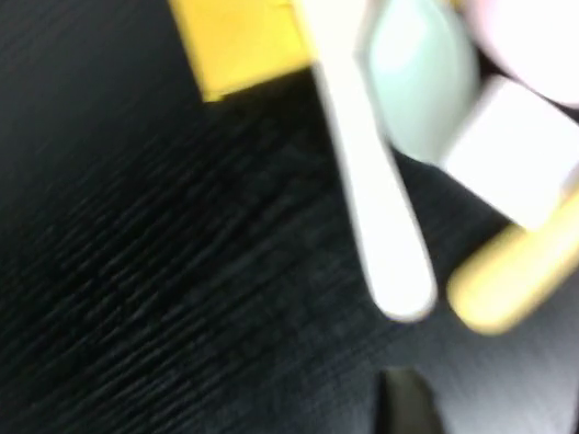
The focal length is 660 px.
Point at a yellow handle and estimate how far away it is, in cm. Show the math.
Position in the image: (520, 269)
Opposite edges: (513, 224), (562, 282)
Apparent span = √((562 - 513)² + (282 - 224)²) = 76 px
Real span ≈ 2.8 cm
Depth = focal length × real span / apparent span = 660 × 2.8 / 76 = 24.3 cm
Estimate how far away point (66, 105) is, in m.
0.249
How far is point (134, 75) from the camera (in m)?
0.245
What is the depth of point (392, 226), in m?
0.244
